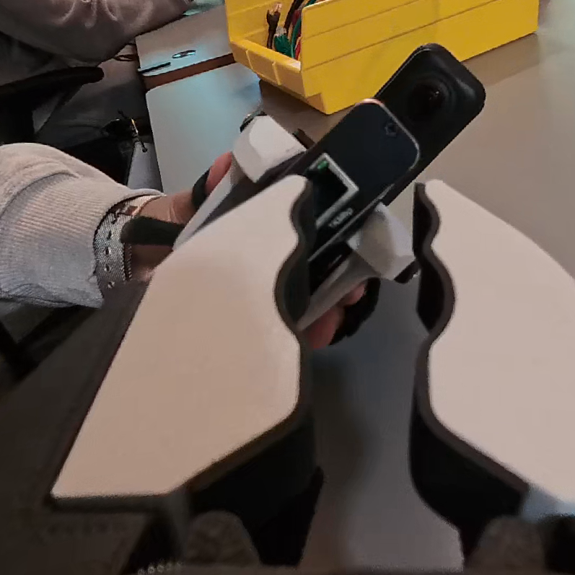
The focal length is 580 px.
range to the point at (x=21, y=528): 2.7 inches
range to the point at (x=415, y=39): 20.3 inches
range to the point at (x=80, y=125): 46.0 inches
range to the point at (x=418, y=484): 3.2 inches
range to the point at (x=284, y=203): 4.6 inches
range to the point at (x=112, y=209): 12.6 inches
